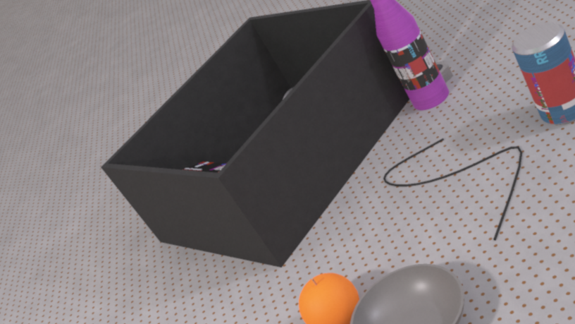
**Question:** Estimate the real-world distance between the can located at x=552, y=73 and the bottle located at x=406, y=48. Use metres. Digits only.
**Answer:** 0.243

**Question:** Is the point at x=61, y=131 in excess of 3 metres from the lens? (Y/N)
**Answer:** N

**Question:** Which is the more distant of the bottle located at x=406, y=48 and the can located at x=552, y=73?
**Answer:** bottle

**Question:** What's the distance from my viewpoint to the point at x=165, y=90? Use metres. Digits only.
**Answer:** 1.843

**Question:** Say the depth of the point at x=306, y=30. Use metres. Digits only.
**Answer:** 1.334

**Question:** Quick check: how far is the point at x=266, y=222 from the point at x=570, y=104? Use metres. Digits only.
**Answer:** 0.423

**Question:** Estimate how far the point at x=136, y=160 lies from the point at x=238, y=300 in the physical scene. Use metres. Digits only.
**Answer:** 0.316

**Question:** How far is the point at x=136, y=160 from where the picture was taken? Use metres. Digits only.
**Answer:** 1.258

